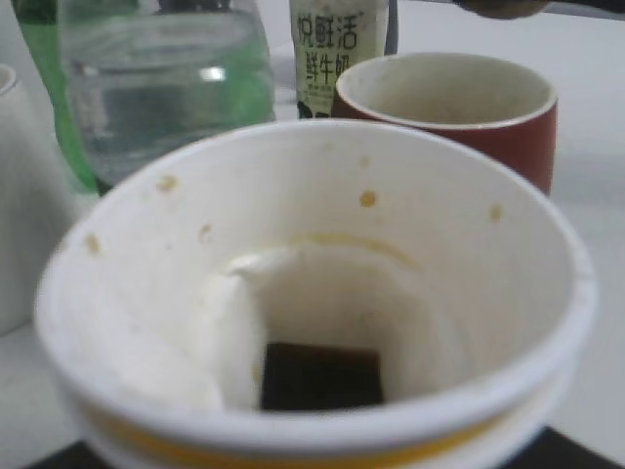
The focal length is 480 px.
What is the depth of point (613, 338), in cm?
17.7
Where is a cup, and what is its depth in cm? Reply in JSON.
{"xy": [491, 105], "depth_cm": 19.3}
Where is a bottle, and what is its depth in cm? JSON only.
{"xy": [166, 73], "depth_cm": 12.0}
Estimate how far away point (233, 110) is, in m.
0.131
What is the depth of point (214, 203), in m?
0.094
